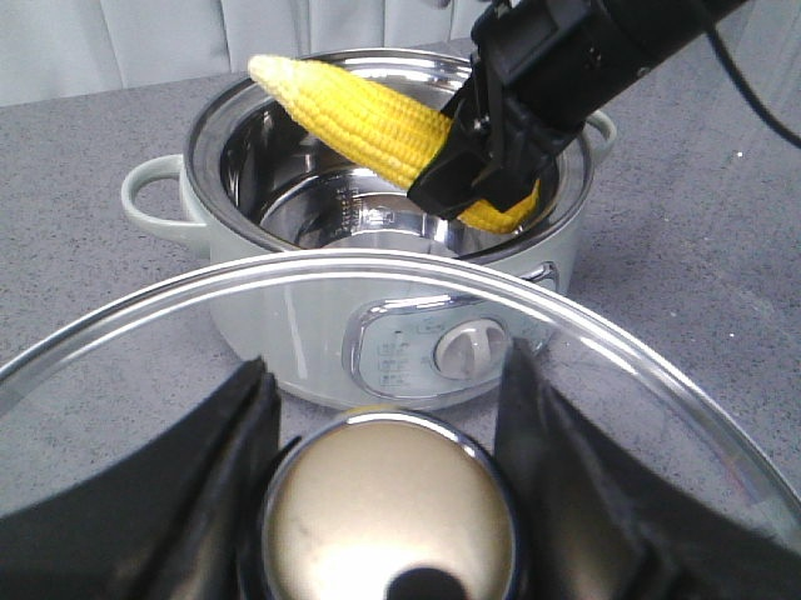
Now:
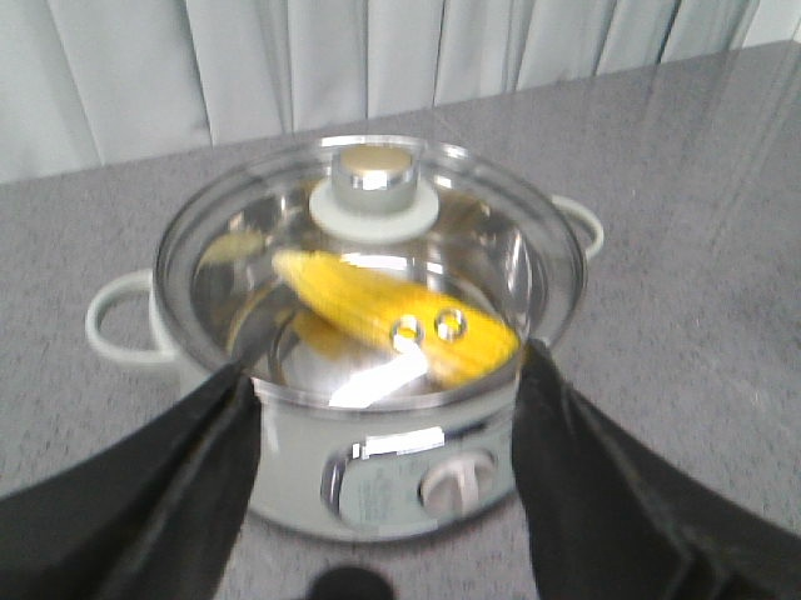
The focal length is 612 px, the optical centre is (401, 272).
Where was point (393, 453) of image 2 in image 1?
[411, 307]
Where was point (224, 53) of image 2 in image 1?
out of view
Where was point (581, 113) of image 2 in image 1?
hidden
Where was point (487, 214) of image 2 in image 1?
hidden
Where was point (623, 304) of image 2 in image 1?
[634, 222]
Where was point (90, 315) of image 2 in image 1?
[124, 189]
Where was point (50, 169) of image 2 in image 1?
[74, 90]
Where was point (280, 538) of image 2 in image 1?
[302, 412]
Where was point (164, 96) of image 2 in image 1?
[185, 19]
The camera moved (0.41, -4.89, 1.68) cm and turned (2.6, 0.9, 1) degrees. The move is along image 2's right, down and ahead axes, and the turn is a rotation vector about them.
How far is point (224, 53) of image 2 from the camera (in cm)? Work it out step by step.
In image 1: out of view, so can't triangulate
Depth ≈ 63.1 cm
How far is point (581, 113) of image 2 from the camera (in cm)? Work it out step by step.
In image 1: hidden, so can't triangulate
Depth ≈ 79.3 cm
